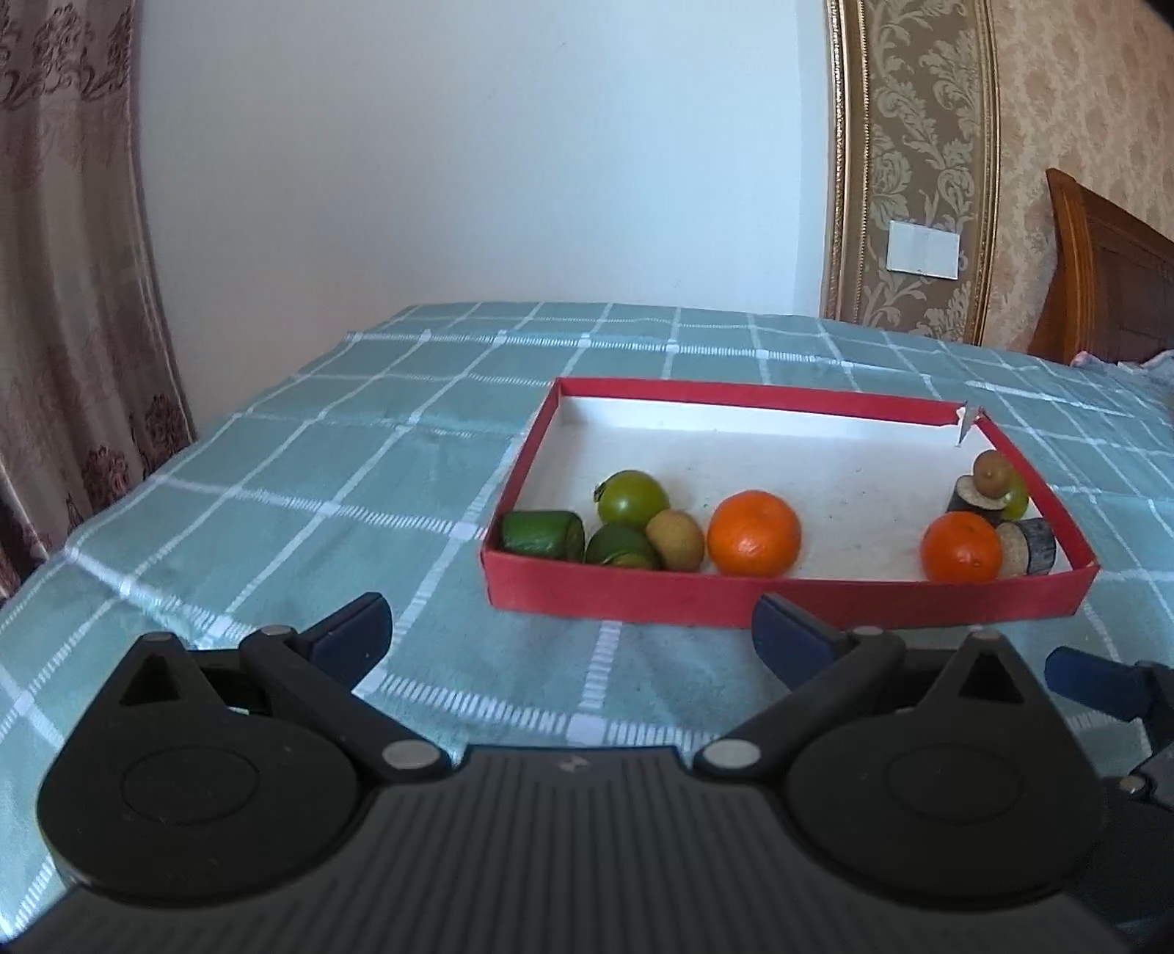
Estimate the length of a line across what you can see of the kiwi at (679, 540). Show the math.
True size ~ 2.3 cm
Edge pixels: (657, 553), (701, 529)
Size in pixels = sqrt((701 - 657)**2 + (553 - 529)**2) = 50 px
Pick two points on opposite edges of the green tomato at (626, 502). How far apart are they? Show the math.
True size ~ 3.3 cm
Edge pixels: (602, 522), (655, 480)
Size in pixels = sqrt((655 - 602)**2 + (522 - 480)**2) = 68 px
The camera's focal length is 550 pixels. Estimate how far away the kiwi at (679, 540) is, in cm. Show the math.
Distance from the camera = focal length * true size / size in pixels = 550 * 2.3 / 50 = 25.3 cm
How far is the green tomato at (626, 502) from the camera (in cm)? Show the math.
Distance from the camera = focal length * true size / size in pixels = 550 * 3.3 / 68 = 26.7 cm
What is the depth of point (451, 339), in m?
0.587
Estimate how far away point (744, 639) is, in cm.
21.6
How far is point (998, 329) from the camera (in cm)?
91.0
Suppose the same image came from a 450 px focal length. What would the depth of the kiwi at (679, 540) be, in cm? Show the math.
Distance from the camera = focal length * true size / size in pixels = 450 * 2.3 / 50 = 20.7 cm
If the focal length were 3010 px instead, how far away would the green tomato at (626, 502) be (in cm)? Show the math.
Distance from the camera = focal length * true size / size in pixels = 3010 * 3.3 / 68 = 146.1 cm
